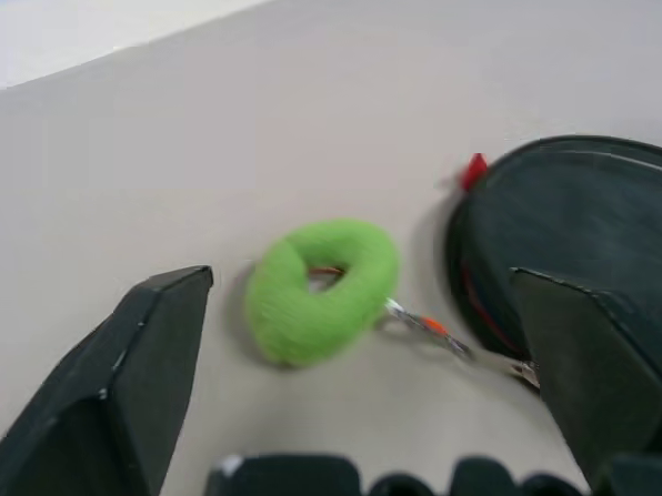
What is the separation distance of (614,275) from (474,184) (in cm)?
8.3

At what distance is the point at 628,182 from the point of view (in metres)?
0.254

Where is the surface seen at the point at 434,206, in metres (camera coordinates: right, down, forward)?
(0.058, -0.023, 0.247)

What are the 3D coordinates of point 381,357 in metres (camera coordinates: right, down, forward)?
(0.021, 0.046, 0.185)

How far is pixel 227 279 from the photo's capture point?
0.688 feet

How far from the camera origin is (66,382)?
60 millimetres

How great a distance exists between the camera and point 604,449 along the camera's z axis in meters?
0.070

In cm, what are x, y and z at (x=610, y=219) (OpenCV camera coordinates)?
(15.1, -1.6, 23.6)

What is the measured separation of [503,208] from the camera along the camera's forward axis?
237 mm

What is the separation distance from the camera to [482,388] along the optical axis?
0.574 ft

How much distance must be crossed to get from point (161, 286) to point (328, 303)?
0.104 metres

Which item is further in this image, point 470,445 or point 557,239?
point 557,239

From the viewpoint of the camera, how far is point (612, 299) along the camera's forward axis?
7.6 centimetres

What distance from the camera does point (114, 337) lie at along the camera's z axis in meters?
0.066

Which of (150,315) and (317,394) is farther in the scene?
(317,394)

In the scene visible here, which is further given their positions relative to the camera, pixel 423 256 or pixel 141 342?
pixel 423 256

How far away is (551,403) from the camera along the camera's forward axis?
0.086 meters

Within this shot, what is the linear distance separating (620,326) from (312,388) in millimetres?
125

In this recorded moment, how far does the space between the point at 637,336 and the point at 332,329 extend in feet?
0.386

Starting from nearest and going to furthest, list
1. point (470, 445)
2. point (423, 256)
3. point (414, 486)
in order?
point (414, 486)
point (470, 445)
point (423, 256)

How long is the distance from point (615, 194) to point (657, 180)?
32mm

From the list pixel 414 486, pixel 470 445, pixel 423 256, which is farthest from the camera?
pixel 423 256
